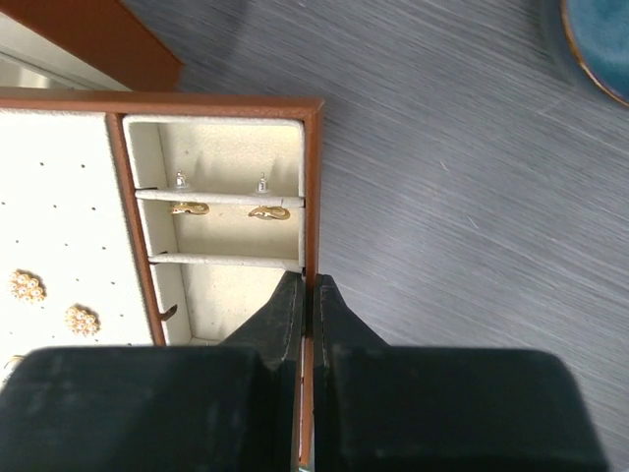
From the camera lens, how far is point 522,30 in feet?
0.783

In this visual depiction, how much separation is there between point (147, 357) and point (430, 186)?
0.871 feet

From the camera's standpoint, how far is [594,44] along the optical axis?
0.230 metres

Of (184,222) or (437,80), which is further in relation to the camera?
(437,80)

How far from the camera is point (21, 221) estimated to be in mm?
130

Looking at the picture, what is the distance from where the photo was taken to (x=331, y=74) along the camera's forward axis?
0.259m

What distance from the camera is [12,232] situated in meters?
0.132

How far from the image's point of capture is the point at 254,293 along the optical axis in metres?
0.151

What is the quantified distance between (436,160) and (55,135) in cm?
22.7

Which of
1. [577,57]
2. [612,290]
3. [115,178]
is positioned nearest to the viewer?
[115,178]

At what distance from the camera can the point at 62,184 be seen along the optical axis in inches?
4.79

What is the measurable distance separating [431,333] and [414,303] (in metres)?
0.032

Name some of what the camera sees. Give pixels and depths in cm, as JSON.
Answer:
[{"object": "blue bowl", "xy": [601, 40], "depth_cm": 22.9}]

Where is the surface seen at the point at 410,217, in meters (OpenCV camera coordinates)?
(0.070, -0.013, 0.286)

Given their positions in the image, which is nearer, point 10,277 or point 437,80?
point 10,277

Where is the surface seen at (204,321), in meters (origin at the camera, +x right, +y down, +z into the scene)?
(-0.046, 0.036, 0.160)

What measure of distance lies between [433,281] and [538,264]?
0.077 meters

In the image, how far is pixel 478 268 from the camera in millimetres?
293
